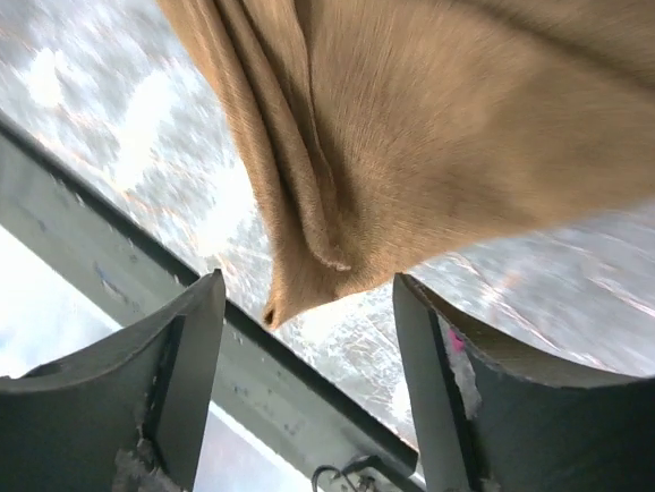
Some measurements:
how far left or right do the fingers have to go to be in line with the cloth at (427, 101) Right: 4.5 cm
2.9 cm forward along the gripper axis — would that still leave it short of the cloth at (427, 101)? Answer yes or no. Yes
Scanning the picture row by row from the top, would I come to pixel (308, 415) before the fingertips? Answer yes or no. No
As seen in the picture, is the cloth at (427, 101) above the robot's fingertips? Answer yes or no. Yes
